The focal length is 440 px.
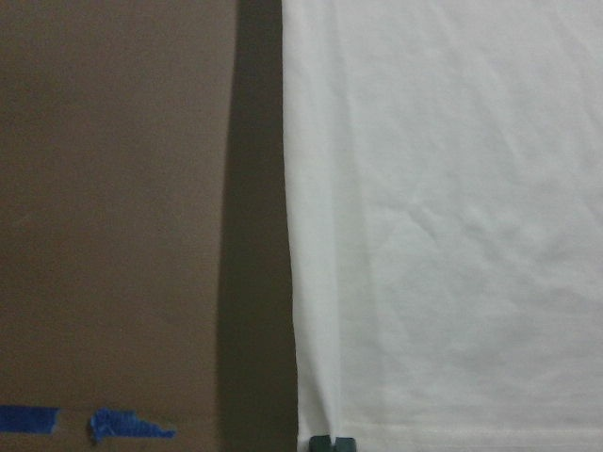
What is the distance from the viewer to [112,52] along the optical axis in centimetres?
19.4

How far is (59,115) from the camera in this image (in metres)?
0.186

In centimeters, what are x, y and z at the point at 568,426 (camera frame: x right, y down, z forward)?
(13.6, 10.1, 22.3)

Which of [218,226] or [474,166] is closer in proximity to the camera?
[218,226]

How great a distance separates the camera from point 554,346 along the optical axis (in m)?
0.226

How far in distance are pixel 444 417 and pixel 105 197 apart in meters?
0.184

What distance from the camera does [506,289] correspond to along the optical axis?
0.223 m

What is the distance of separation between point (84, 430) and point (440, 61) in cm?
23.9

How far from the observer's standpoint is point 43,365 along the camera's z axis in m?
0.173

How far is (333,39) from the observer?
0.218 m

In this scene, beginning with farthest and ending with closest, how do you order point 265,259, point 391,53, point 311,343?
point 391,53
point 265,259
point 311,343

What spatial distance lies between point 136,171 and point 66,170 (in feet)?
0.091

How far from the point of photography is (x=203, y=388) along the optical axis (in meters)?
0.185

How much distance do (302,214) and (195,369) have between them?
80 millimetres

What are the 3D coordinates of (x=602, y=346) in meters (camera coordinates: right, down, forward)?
(0.160, 0.063, 0.232)

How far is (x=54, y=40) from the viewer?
18.9 centimetres

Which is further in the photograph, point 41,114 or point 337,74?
point 337,74

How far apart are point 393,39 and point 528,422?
0.675ft

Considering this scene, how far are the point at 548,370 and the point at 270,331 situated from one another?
0.478 ft

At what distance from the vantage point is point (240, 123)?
0.203m

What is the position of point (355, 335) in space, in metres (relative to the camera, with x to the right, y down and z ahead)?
(0.025, 0.050, 0.203)

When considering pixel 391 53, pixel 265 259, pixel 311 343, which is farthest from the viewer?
pixel 391 53

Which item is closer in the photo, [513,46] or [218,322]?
[218,322]
